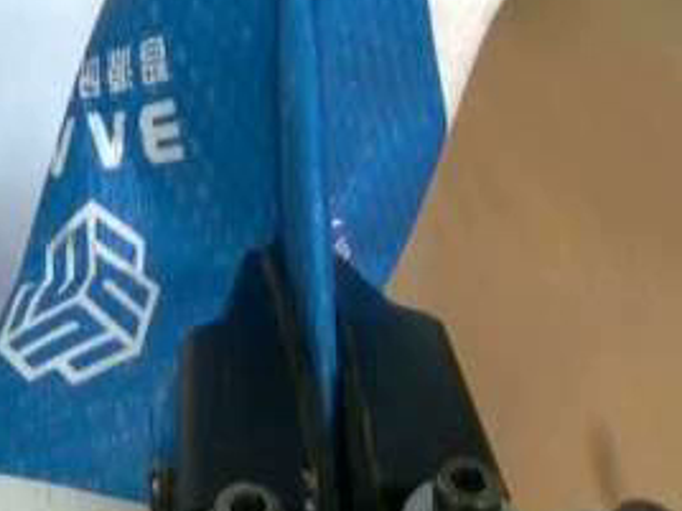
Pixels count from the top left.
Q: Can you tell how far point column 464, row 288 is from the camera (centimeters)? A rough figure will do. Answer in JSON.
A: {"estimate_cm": 36}
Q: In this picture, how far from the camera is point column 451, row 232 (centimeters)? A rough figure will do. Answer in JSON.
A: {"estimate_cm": 37}
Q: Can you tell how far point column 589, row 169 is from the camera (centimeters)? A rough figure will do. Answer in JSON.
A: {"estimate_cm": 39}
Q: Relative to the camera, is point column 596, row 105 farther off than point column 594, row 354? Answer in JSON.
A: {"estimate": true}
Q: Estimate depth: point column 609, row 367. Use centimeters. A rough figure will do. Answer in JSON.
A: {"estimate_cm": 34}
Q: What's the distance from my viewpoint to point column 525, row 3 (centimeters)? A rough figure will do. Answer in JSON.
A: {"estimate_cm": 45}
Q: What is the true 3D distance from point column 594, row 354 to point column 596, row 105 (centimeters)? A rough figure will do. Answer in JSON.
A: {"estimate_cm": 11}
